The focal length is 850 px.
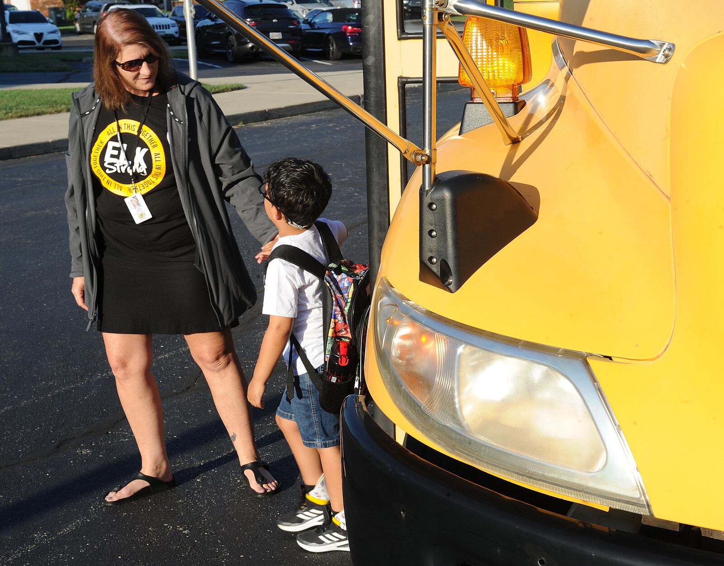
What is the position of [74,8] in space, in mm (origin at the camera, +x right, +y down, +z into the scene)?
(-18402, -17590, 54250)

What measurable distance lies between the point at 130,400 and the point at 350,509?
5.61ft

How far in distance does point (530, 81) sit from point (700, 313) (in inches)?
54.1

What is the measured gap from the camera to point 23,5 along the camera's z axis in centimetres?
5359

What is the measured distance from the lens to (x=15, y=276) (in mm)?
5809

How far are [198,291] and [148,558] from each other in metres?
0.92

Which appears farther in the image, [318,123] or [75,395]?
[318,123]

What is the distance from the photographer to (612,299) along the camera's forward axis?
1305mm

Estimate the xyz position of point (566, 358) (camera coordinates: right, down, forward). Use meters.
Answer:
(0.31, 0.11, 1.29)

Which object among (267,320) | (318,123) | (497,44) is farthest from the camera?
(318,123)

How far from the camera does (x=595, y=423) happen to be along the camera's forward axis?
1.26 metres

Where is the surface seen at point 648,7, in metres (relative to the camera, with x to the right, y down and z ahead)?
(0.59, -0.57, 1.75)

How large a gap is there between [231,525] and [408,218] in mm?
1662

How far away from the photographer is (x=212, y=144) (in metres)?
2.97

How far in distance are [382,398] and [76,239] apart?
1871 mm

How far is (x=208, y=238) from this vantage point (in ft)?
9.71

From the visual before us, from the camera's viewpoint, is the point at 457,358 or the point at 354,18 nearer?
the point at 457,358

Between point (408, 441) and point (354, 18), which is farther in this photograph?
point (354, 18)

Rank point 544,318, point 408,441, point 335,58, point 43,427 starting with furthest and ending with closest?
point 335,58 → point 43,427 → point 408,441 → point 544,318

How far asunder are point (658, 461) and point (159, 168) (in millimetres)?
2159

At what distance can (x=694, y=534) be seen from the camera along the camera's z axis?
4.09 feet

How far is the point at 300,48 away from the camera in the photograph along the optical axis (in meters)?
24.4

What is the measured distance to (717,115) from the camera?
4.33 ft
